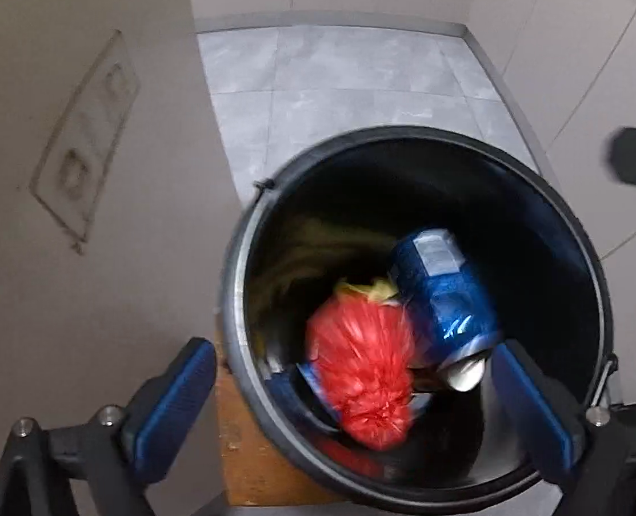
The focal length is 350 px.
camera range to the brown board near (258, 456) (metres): 0.375
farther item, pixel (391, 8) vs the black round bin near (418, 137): pixel (391, 8)
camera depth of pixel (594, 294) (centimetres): 17.5
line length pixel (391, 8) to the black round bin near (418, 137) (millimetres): 1588
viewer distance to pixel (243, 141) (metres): 1.105
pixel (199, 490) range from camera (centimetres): 42.1
